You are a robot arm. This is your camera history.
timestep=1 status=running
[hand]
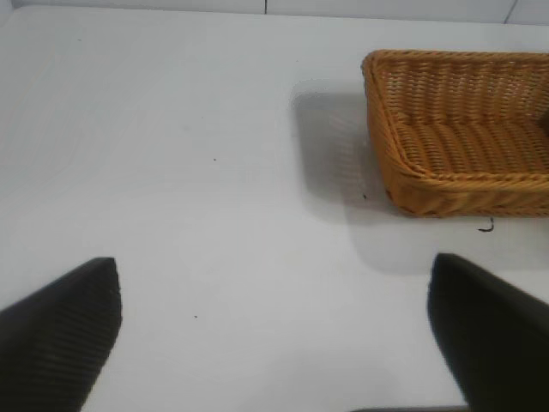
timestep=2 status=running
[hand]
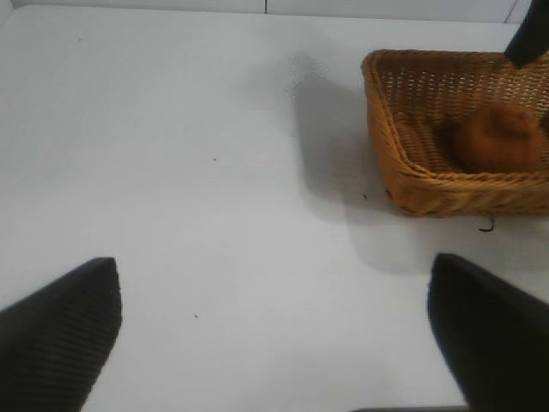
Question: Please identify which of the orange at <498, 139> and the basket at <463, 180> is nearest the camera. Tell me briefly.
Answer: The basket is closer to the camera.

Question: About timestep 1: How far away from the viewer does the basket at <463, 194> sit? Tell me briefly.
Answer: The depth is 38.0 cm.

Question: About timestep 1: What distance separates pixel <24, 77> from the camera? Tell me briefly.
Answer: About 55.7 cm.

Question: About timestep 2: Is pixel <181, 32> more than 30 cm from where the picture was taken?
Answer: Yes.

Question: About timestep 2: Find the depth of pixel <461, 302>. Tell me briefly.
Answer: I'd estimate 10.6 cm.

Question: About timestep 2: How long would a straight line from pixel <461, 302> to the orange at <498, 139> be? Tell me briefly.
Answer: Looks like 40.7 cm.

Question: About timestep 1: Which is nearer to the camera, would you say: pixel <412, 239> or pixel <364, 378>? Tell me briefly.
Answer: I'd say pixel <364, 378>.

